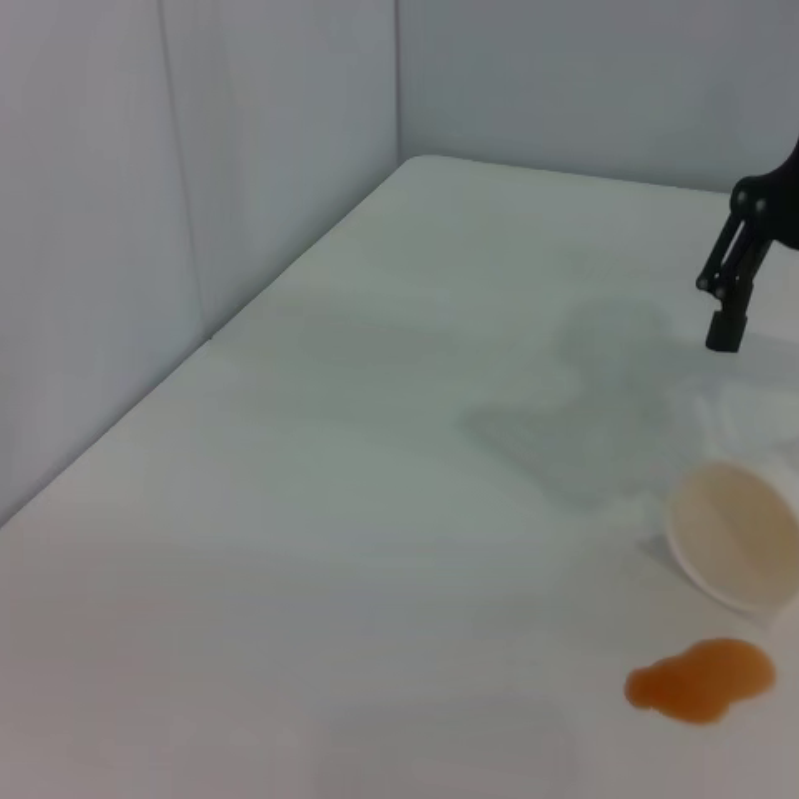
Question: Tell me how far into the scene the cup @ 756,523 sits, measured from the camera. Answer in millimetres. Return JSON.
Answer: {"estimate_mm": 467}

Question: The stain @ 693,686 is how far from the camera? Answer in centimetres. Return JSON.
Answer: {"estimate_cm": 43.9}

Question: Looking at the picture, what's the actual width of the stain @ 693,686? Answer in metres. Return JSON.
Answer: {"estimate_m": 0.035}

